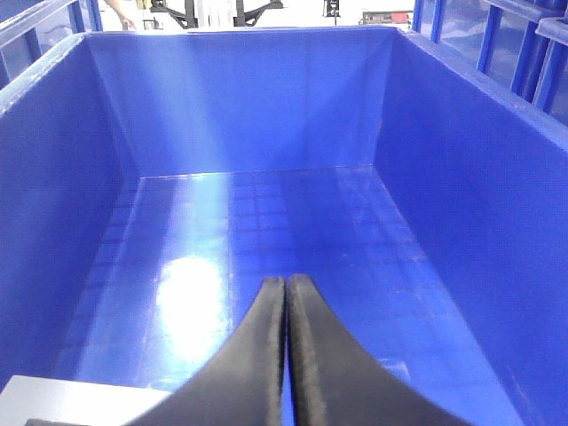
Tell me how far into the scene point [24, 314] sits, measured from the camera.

It's 29cm away.

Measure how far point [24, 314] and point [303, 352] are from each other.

Just about 28cm.

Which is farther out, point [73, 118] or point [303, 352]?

Farther: point [73, 118]

